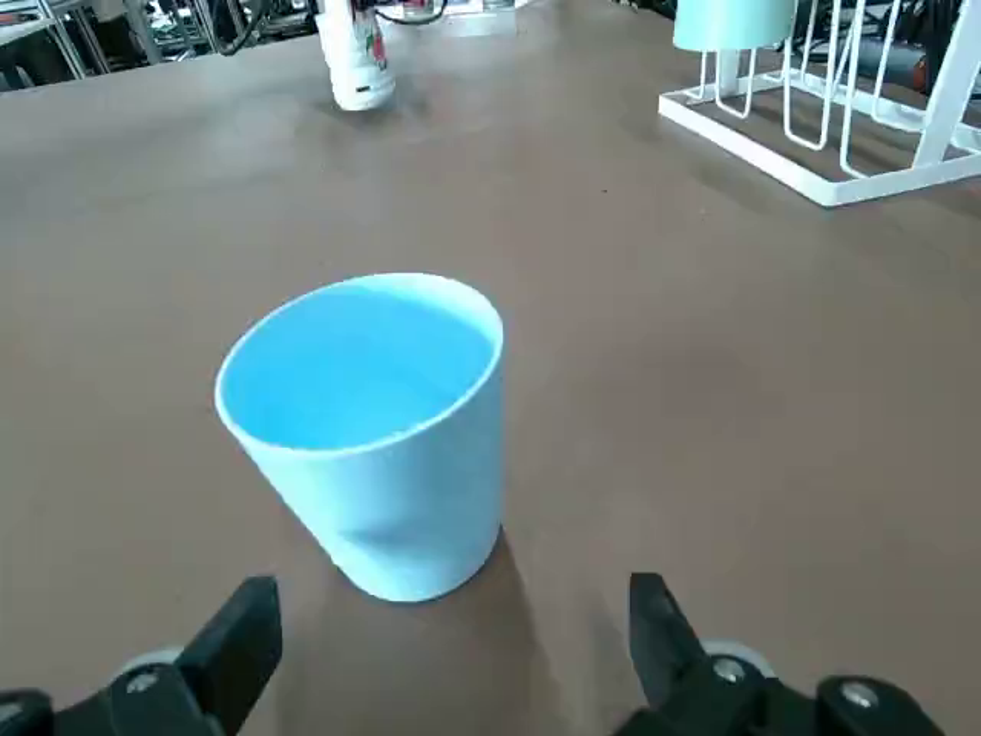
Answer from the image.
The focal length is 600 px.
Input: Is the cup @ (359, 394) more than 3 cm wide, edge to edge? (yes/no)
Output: Yes
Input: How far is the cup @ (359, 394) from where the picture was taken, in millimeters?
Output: 197 mm
